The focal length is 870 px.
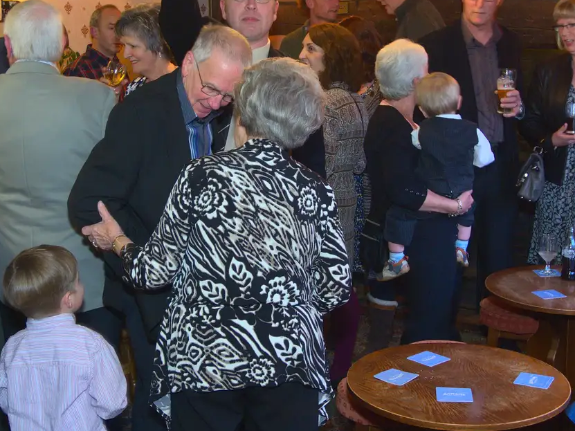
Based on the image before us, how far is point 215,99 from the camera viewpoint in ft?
8.16

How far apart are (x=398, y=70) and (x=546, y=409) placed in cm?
154

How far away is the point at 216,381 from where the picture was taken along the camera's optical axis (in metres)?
2.17

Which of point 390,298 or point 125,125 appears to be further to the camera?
point 390,298

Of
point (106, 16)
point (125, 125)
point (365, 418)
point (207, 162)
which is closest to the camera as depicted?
point (207, 162)

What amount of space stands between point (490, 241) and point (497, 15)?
2.66 meters

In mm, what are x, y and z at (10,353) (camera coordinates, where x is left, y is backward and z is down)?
(820, -2604, 408)

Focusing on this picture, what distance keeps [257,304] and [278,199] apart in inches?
10.3

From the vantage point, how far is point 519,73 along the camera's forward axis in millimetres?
4650

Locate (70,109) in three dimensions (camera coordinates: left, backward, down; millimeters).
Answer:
(762, -3040, -372)

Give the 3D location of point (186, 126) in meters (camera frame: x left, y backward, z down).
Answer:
(0.30, -2.55, -0.26)

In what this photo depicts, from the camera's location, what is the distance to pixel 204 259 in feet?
7.00

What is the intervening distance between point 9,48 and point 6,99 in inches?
24.2

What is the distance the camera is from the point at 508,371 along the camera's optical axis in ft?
9.85

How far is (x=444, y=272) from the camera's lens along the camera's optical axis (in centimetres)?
364

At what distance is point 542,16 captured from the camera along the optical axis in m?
6.39

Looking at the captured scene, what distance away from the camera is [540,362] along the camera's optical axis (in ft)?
10.1

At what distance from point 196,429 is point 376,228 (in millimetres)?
1617

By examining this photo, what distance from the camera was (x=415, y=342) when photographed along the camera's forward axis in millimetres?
3343

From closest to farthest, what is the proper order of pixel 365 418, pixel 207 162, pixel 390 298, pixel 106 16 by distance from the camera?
pixel 207 162 < pixel 365 418 < pixel 390 298 < pixel 106 16

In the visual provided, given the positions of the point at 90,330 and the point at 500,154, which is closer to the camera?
the point at 90,330

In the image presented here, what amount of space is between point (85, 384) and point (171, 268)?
1.94 feet

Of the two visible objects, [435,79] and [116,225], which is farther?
[435,79]
